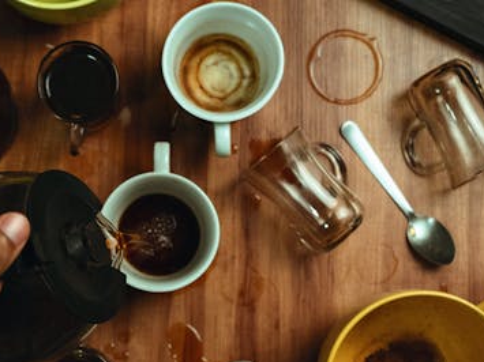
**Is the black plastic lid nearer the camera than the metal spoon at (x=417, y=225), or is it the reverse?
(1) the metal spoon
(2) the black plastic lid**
(2) the black plastic lid

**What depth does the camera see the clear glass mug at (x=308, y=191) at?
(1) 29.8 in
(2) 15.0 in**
(1) 29.8 in

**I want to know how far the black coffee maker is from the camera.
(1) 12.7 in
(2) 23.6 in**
(2) 23.6 in

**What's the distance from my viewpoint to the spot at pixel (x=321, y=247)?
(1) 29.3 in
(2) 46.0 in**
(1) 29.3 in

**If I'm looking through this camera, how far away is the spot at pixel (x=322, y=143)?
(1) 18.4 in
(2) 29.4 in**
(2) 29.4 in

